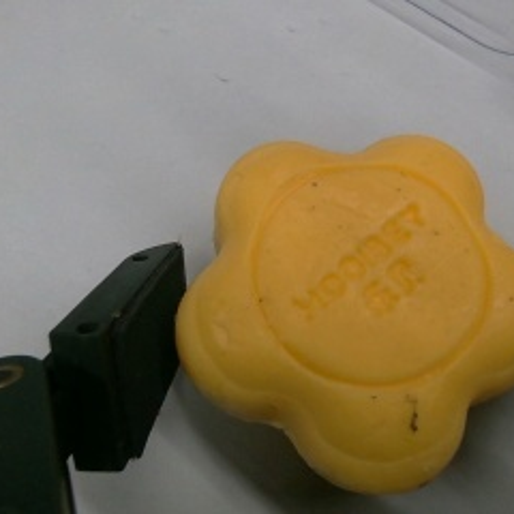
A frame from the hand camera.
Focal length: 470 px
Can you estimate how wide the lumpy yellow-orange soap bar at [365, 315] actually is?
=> Something like 5.4 centimetres.
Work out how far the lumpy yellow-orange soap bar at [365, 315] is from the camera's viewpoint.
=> The camera is 7.2 centimetres from the lumpy yellow-orange soap bar at [365, 315].
